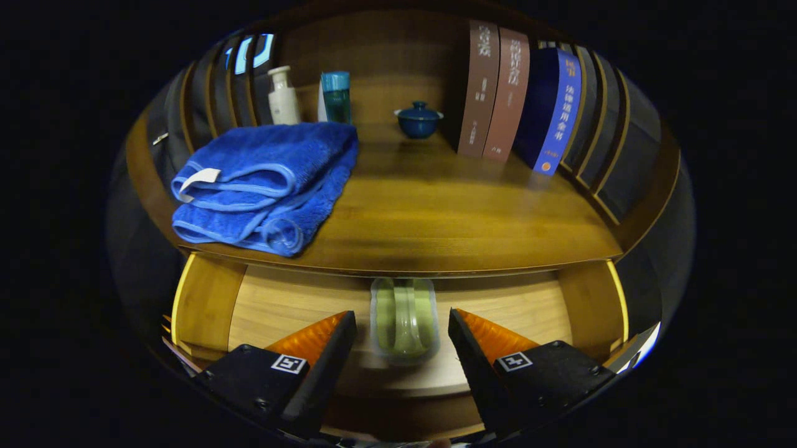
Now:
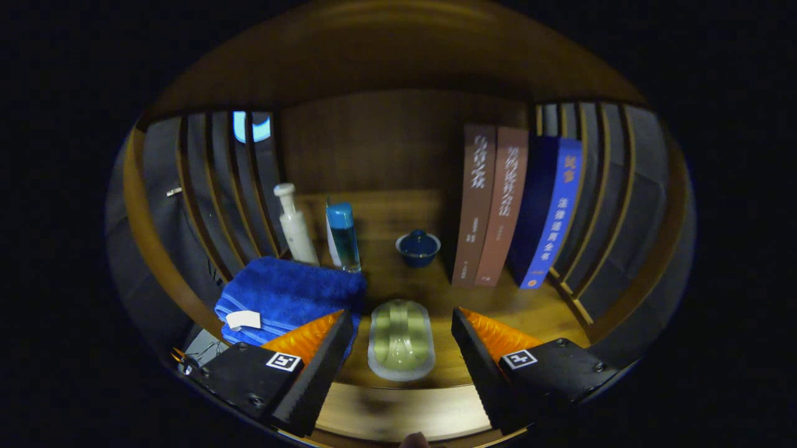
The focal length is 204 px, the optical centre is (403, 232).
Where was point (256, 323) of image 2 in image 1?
[211, 178]
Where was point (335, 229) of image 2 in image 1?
[329, 91]
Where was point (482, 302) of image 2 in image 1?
[495, 174]
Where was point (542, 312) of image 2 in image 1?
[563, 198]
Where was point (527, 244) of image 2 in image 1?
[538, 125]
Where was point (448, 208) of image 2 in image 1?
[450, 97]
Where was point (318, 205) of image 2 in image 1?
[311, 94]
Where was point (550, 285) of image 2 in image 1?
[564, 178]
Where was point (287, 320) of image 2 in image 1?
[253, 162]
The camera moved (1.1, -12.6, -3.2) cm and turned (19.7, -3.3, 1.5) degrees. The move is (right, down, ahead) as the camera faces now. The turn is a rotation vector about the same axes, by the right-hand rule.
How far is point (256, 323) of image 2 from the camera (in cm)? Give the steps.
In image 1: (211, 178)
Lens distortion: too large to triangulate
Depth by eye ≈ 16.0 cm
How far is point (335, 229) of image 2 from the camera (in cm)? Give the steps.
In image 1: (329, 91)
Lens distortion: too large to triangulate
Depth by eye ≈ 29.2 cm
